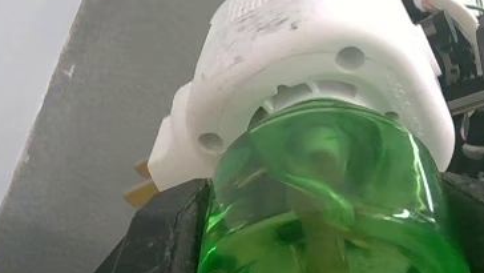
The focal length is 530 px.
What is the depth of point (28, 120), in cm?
60.3
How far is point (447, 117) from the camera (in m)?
0.109
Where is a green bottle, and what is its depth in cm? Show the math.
Pixel: (335, 272)
Endpoints: (204, 236), (450, 236)
Size in the image = 450 − 204 = 246 px
Real size ≈ 3.7 cm
Depth = focal length × real size ÷ size in the image = 530 × 3.7 ÷ 246 = 8.0 cm
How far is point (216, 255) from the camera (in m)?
0.078
